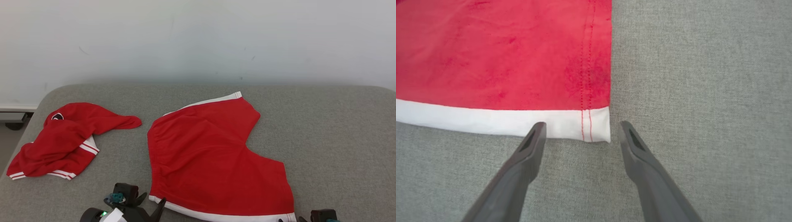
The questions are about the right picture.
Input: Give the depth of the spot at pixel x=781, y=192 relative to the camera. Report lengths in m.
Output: 0.103 m
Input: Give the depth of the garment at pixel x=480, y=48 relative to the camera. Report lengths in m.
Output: 0.135 m
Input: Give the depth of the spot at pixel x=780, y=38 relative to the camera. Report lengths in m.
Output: 0.128 m
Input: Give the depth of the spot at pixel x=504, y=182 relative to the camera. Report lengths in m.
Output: 0.067 m
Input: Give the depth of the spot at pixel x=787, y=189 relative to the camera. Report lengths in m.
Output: 0.103 m
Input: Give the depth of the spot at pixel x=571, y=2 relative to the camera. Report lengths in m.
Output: 0.135 m
